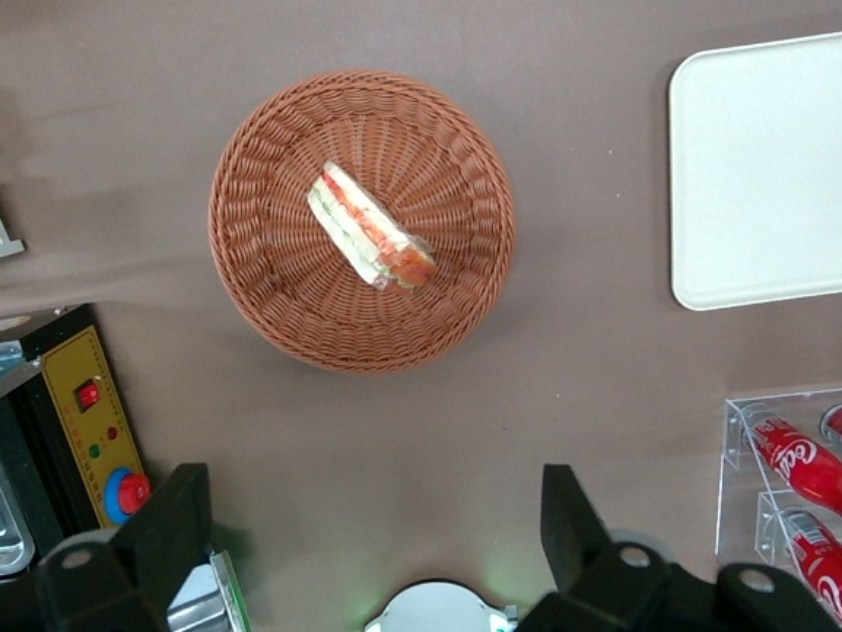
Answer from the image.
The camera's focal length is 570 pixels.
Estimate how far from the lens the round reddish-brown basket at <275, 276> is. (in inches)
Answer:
23.4 inches
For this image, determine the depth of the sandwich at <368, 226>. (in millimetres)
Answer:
494 millimetres
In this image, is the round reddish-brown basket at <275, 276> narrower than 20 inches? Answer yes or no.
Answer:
yes
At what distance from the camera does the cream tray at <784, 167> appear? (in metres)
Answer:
0.579 metres
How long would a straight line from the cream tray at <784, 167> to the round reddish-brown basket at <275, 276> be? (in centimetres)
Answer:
53.9 centimetres
